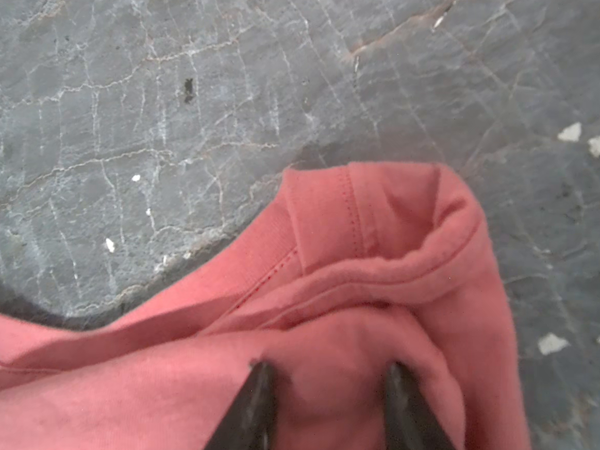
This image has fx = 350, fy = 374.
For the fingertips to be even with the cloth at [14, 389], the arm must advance 0.018 m.
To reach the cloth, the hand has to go left.
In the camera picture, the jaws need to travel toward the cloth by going down.
